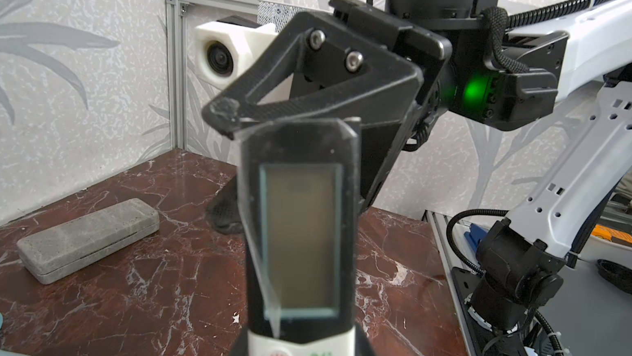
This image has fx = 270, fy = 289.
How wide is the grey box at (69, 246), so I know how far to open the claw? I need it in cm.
The breadth of the grey box at (69, 246) is about 6.9 centimetres.
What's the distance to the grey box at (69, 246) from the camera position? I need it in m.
The camera is separated from the grey box at (69, 246) by 0.365 metres.
